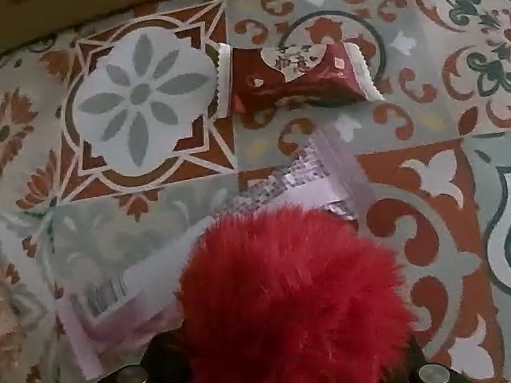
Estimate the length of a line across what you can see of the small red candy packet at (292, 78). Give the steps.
Real span: about 5.9 cm
Edges: (230, 80), (371, 77)
Span in pixels = sqrt((371 - 230)^2 + (80 - 77)^2) = 141 px
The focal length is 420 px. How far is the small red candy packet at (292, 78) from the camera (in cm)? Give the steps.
Depth = focal length * real span / span in pixels = 420 * 5.9 / 141 = 17.6 cm
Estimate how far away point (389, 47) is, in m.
0.180
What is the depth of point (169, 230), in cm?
17.0
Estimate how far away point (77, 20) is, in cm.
20.7
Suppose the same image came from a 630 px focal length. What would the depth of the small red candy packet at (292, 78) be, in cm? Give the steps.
Depth = focal length * real span / span in pixels = 630 * 5.9 / 141 = 26.4 cm
